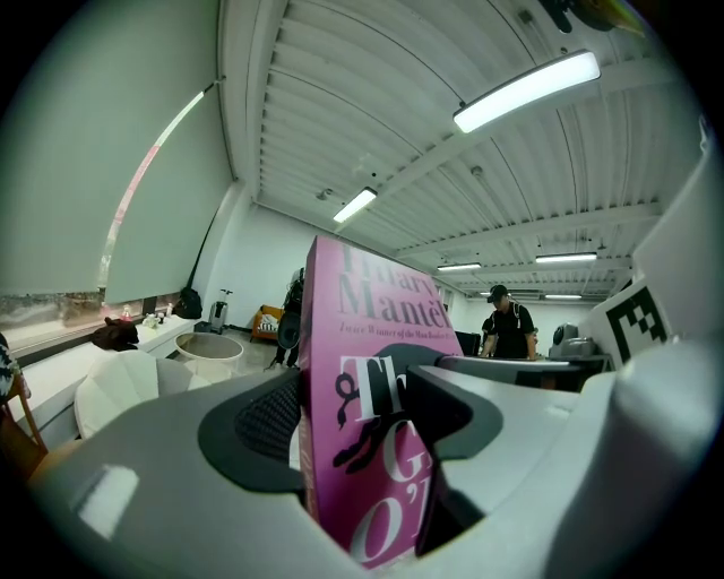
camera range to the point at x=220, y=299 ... 282.1 centimetres
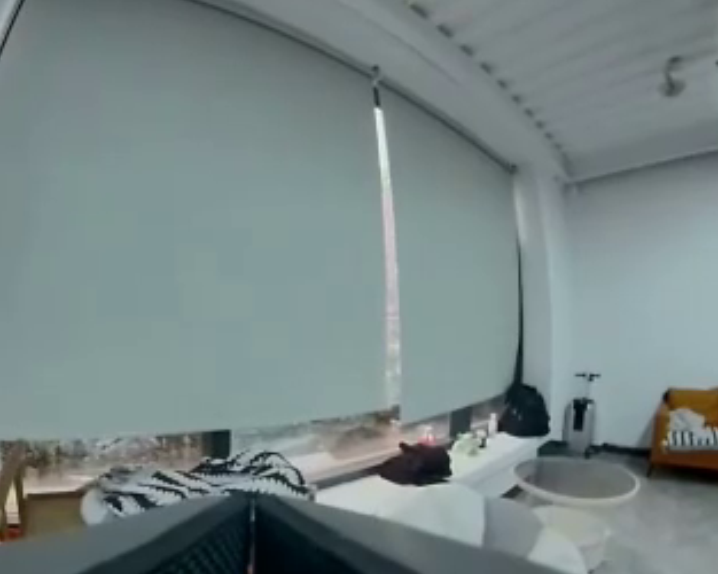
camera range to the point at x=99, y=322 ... 82.8 centimetres
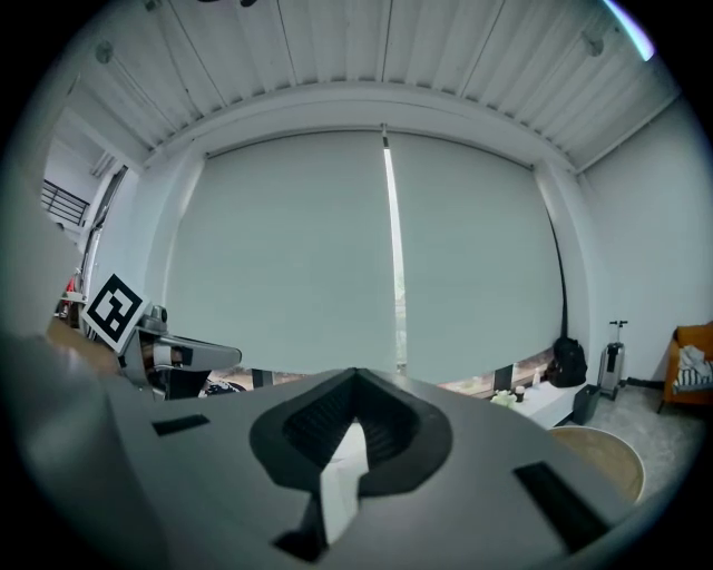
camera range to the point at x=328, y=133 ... 109.4 centimetres
